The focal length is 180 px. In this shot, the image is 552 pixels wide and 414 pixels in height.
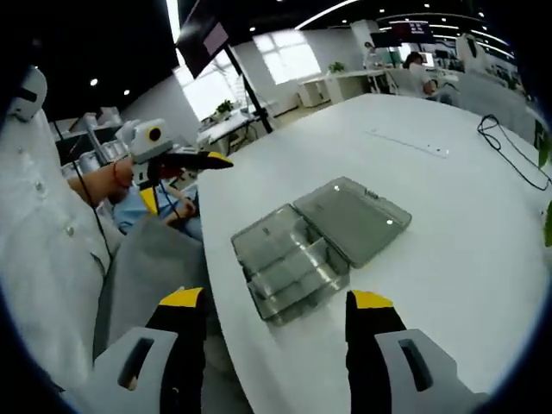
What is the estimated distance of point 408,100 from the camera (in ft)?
2.115

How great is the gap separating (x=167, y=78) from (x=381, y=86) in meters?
5.244

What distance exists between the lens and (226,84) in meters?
3.822

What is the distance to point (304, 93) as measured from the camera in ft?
13.399

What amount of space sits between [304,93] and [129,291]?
204.64 inches

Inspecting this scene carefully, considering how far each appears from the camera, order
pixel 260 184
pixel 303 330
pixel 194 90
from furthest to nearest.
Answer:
pixel 194 90
pixel 260 184
pixel 303 330

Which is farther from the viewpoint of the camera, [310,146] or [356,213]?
[310,146]

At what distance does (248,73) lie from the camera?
386.0 cm

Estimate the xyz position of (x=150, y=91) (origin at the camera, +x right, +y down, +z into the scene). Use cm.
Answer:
(-338.9, -320.8, 322.6)

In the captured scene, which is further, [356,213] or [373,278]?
[356,213]

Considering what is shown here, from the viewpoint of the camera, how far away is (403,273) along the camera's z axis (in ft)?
0.606

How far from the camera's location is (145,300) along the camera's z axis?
7.83 inches

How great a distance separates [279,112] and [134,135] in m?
5.218

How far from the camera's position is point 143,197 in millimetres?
195

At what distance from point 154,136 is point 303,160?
38.6 centimetres

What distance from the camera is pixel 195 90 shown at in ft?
12.002

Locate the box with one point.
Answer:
(320, 237)

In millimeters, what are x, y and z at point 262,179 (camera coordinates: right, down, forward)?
(-39, -88, 509)
